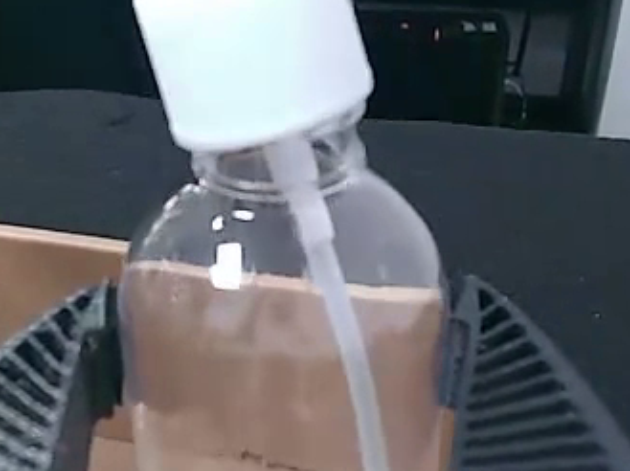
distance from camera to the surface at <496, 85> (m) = 1.9
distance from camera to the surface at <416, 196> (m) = 0.3
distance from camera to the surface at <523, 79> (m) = 2.1
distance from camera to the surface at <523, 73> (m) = 2.0
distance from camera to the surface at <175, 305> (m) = 0.1
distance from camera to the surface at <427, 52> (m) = 1.9
